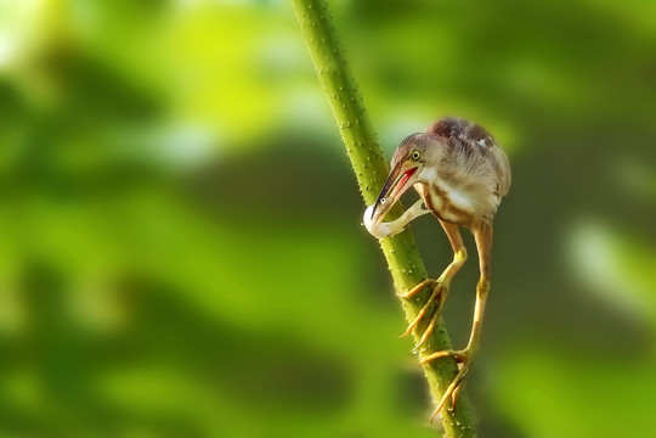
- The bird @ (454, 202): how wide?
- 9.4 centimetres.
